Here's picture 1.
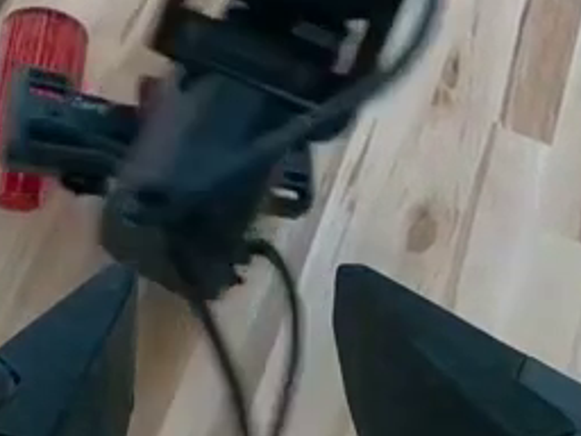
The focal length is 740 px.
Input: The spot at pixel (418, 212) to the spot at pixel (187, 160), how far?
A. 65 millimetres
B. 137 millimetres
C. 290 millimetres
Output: C
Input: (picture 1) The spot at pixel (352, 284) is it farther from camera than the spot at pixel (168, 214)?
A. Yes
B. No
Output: B
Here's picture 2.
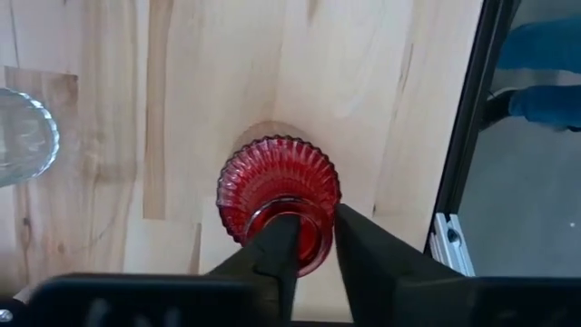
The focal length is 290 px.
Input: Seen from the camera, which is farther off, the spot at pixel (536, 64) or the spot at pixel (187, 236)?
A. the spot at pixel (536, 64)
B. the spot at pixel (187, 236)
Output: A
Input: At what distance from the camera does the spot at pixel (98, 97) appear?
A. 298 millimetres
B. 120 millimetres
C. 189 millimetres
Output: C
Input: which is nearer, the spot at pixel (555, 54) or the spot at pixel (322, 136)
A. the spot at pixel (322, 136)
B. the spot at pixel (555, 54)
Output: A
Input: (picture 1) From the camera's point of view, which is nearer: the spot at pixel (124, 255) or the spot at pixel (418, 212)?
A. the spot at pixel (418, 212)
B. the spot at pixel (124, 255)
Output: B
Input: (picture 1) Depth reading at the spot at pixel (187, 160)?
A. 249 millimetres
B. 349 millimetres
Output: A
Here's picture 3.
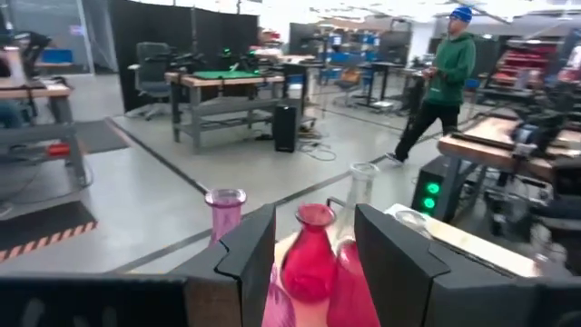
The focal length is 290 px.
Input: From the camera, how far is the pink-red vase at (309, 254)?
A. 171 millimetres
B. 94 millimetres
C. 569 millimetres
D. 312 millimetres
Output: D
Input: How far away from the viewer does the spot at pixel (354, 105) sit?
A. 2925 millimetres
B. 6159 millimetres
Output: B
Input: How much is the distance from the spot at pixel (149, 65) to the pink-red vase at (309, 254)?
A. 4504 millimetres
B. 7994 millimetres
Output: A
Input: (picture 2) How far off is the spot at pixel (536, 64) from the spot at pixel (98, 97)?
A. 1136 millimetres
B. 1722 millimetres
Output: A
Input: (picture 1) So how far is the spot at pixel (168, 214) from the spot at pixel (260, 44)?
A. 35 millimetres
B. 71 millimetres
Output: B
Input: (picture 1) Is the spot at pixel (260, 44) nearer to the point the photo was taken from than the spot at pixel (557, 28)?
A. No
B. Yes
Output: B
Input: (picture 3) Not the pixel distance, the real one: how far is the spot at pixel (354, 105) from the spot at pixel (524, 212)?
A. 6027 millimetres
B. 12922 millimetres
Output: A
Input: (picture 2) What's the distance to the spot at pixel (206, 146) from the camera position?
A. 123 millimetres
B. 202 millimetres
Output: B
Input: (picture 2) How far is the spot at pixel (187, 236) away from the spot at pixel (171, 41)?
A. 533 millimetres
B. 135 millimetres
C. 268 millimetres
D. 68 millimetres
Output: B
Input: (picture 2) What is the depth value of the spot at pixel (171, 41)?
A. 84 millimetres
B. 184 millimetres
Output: B
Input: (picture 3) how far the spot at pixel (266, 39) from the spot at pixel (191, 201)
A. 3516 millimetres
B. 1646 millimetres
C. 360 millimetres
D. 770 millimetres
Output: A
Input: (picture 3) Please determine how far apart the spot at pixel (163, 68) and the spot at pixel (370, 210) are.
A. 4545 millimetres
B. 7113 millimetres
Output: A
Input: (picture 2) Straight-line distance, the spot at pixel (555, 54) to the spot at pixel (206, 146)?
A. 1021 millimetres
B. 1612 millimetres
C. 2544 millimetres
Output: A
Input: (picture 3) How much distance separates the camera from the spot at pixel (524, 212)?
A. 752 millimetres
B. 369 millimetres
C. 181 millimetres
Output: B
